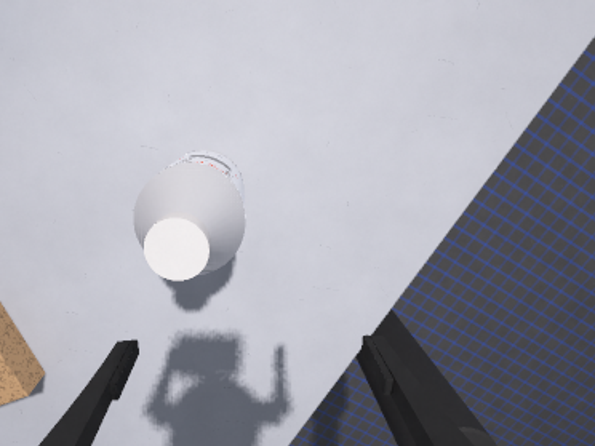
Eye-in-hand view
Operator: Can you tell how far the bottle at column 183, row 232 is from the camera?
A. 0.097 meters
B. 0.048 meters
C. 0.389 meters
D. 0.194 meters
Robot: D. 0.194 meters
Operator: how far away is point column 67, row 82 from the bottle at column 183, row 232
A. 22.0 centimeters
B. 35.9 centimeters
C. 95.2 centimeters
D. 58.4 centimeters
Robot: A. 22.0 centimeters
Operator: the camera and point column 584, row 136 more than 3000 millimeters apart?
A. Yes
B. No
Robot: B. No
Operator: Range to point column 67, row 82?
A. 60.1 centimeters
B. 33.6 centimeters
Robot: B. 33.6 centimeters
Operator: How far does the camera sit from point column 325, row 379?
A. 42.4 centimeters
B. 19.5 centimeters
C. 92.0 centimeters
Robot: A. 42.4 centimeters
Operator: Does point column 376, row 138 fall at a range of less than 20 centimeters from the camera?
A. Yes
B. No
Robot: B. No
